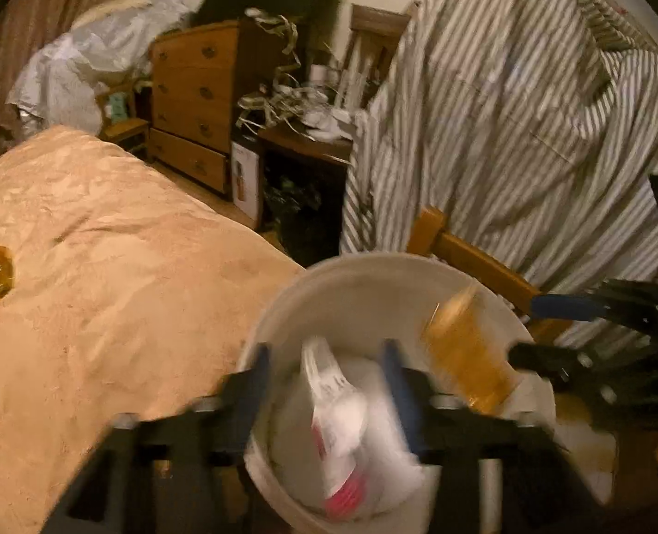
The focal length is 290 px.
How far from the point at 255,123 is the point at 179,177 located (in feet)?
2.357

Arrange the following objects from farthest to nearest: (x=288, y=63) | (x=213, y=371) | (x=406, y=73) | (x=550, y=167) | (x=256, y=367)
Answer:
(x=288, y=63) → (x=406, y=73) → (x=550, y=167) → (x=213, y=371) → (x=256, y=367)

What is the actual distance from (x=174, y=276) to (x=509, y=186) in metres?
0.655

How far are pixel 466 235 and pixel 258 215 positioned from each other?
30.86 inches

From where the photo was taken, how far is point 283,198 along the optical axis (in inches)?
35.70

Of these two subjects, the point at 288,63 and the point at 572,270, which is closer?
the point at 572,270

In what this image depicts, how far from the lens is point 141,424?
0.066m

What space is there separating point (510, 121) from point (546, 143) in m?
0.094

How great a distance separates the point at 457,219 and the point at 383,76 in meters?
0.670

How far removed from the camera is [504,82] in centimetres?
42.9

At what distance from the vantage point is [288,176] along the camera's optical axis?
0.918m

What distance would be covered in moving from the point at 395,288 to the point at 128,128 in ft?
5.919

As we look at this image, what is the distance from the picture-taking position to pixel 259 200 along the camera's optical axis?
103.1 centimetres

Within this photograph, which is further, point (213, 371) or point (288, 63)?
point (288, 63)

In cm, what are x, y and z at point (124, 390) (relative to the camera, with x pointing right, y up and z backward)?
(-14.8, -8.6, -15.0)

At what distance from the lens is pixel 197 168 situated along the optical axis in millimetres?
1231

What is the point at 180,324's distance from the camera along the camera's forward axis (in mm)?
199

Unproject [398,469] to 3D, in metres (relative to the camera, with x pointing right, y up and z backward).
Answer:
(0.067, -0.195, -0.217)

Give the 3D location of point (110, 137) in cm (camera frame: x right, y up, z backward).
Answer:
(-126.3, 77.5, -115.3)

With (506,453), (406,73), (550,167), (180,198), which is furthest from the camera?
(406,73)

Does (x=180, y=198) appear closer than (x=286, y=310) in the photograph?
No

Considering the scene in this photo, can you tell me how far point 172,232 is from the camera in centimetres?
26.6

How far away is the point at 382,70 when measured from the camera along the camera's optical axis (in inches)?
34.37
